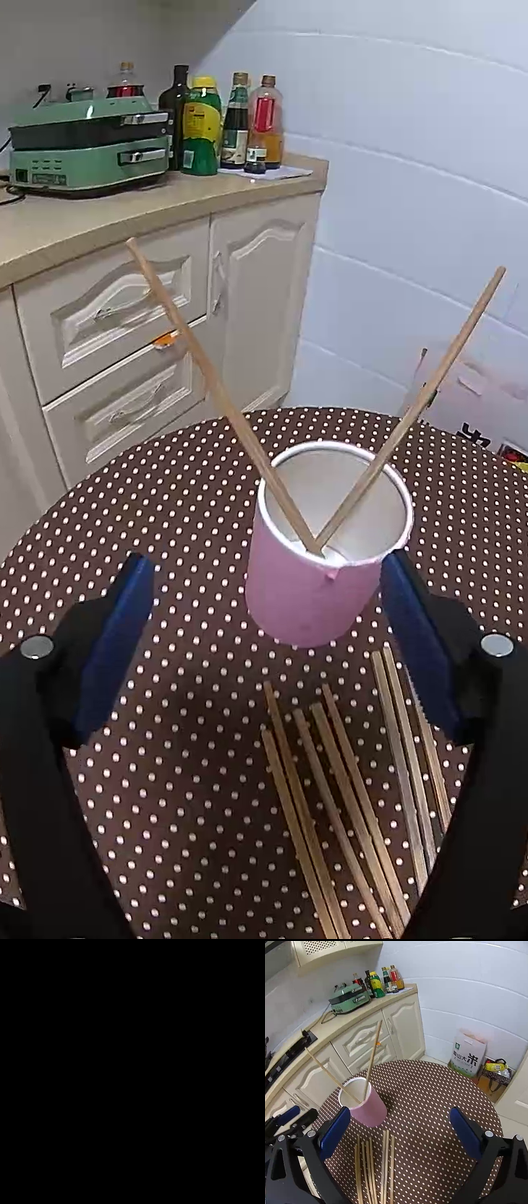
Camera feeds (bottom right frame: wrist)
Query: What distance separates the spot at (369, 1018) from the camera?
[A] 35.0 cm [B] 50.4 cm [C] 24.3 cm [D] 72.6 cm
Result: D
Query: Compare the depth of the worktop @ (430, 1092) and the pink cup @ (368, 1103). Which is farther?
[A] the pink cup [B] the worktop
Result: B
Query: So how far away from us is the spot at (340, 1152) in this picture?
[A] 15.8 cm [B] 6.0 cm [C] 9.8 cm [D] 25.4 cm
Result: D
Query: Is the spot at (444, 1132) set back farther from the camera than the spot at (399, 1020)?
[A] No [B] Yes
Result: A
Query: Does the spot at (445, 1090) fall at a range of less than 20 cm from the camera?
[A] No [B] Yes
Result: A
